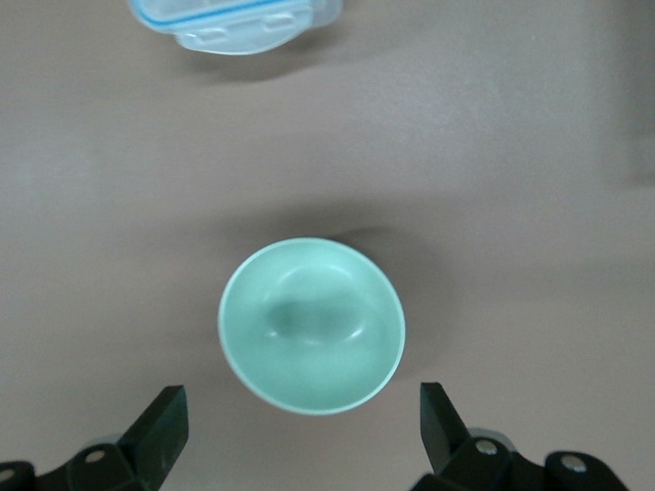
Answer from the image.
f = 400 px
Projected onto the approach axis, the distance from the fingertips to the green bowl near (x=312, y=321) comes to one hundred sixty-one millimetres.
